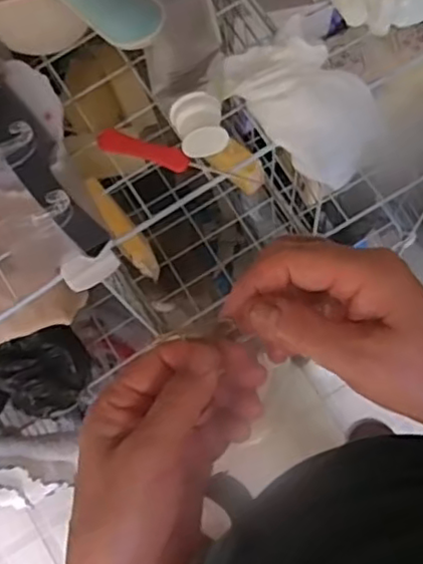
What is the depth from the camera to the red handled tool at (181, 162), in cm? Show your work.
Edge pixels: (99, 133), (252, 180)
Actual span across the line of sight ≈ 11.1 cm
Apparent span = sqrt((252 - 99)^2 + (180 - 133)^2) = 160 px
Focal length ≈ 660 px
Depth = focal length * actual span / apparent span = 660 * 11.1 / 160 = 45.8 cm
